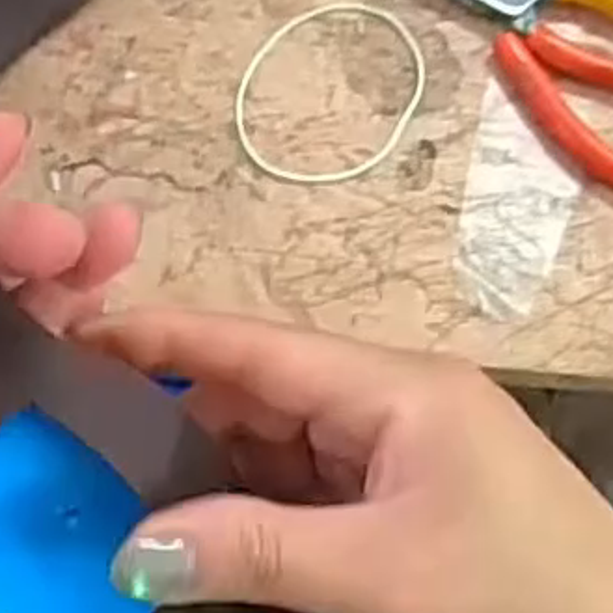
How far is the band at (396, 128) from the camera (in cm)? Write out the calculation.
Edges: (235, 93), (424, 93)
Actual span ≈ 6.8 cm
Span in the image = 424 - 235 = 189 px
Focal length ≈ 1120 px
Distance = focal length · actual span / span in the image = 1120 · 6.8 / 189 = 40.3 cm
